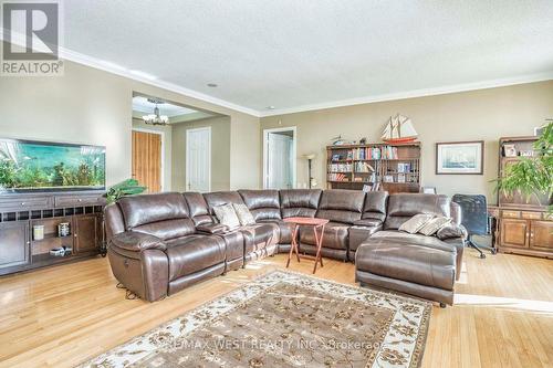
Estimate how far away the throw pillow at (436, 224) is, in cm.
337.8
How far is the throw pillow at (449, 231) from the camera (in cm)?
315.6
